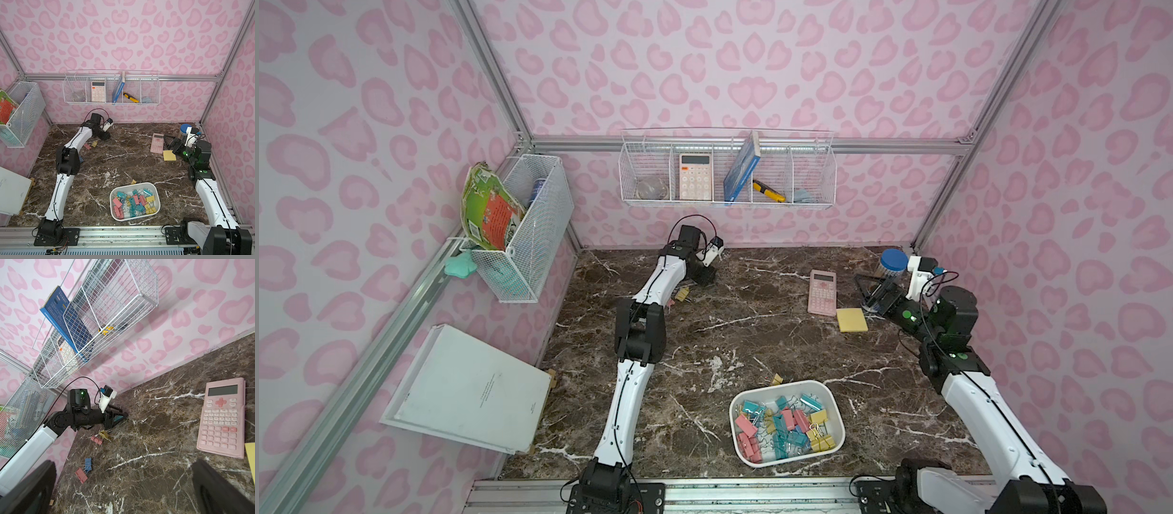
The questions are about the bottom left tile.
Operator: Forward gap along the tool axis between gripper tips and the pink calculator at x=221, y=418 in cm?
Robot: about 18.3 cm
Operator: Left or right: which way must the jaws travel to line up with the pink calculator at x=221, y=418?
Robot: right
